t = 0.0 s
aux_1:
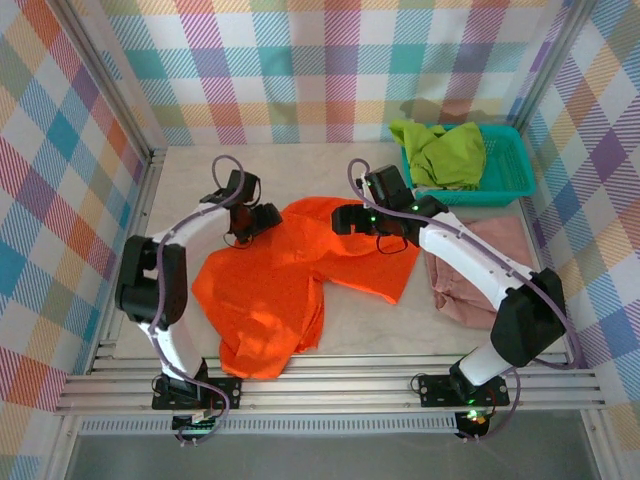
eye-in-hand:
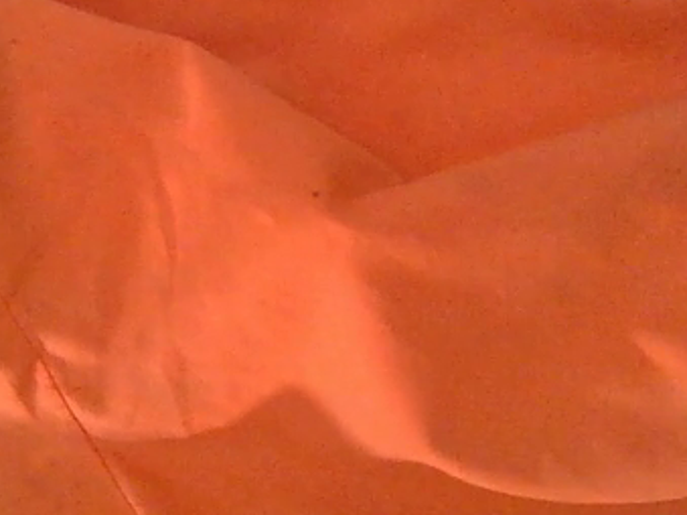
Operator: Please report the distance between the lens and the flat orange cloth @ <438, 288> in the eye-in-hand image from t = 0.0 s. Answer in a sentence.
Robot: I'd say 0.230 metres.
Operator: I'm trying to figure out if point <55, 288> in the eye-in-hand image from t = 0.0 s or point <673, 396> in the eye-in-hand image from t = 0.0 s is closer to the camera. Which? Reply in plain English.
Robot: Point <673, 396> in the eye-in-hand image from t = 0.0 s, by the look of it.
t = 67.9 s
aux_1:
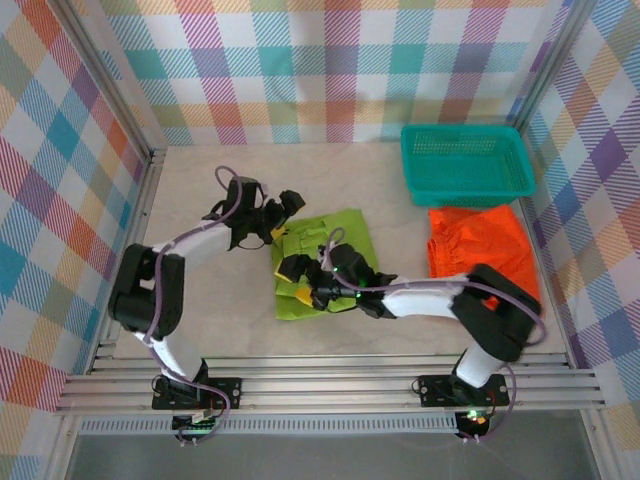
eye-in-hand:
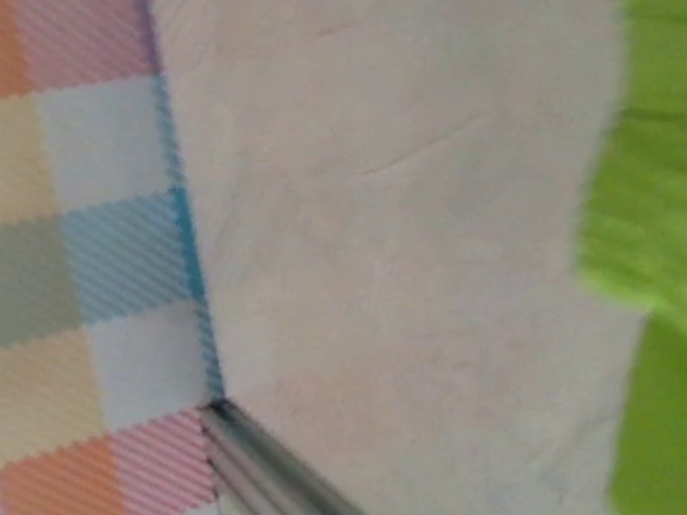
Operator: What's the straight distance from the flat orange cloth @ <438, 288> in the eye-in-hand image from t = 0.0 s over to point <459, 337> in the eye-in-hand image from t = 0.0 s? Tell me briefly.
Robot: 0.015 metres or so.
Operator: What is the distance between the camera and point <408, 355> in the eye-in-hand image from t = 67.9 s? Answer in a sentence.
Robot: It's roughly 0.295 metres from the lens.
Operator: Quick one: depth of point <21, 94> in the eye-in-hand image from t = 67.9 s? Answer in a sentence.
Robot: It's about 0.541 metres away.
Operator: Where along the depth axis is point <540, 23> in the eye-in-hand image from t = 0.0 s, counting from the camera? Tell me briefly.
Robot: Roughly 0.266 metres.
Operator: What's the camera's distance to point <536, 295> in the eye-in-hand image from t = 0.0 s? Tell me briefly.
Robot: 0.230 metres from the camera.
